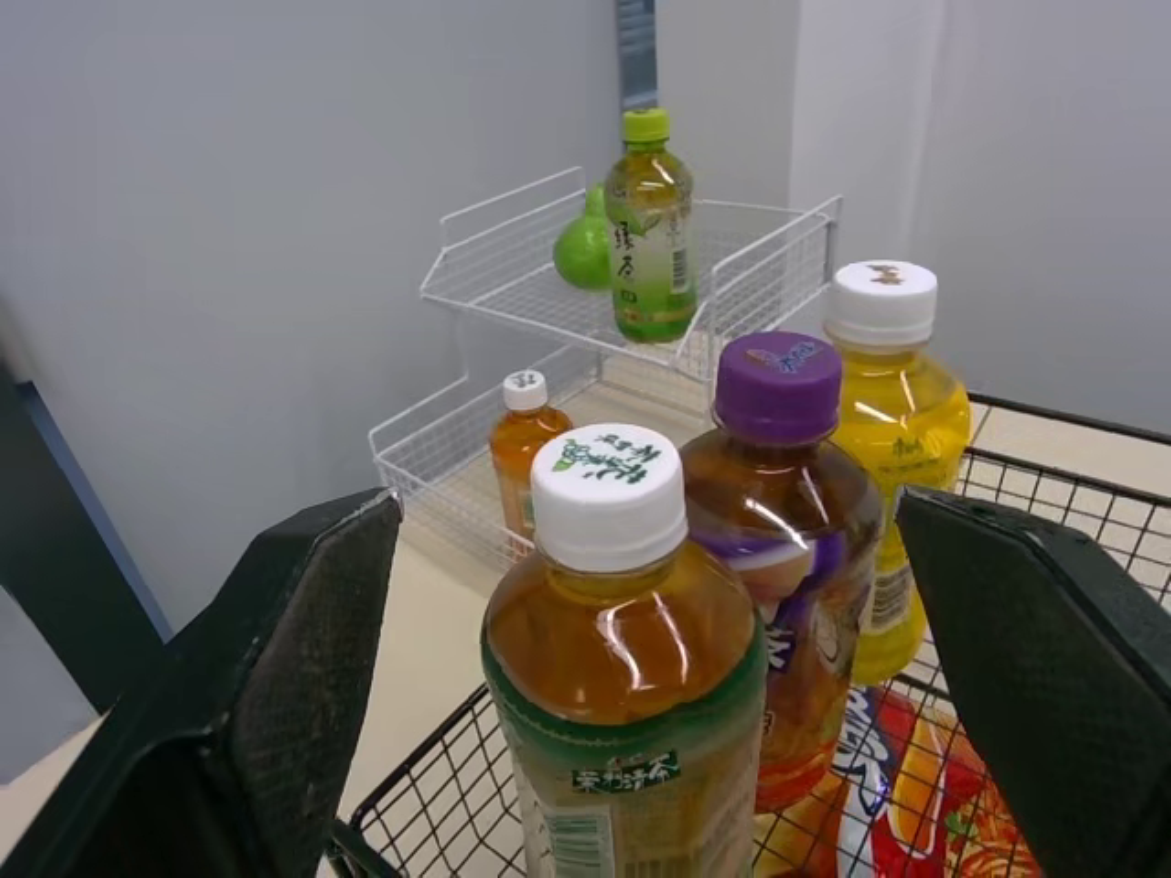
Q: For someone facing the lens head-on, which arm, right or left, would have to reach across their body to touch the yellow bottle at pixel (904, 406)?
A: right
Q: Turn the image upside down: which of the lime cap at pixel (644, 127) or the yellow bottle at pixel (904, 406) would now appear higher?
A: the yellow bottle
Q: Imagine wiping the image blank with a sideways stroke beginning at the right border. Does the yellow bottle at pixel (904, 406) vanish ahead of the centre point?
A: yes
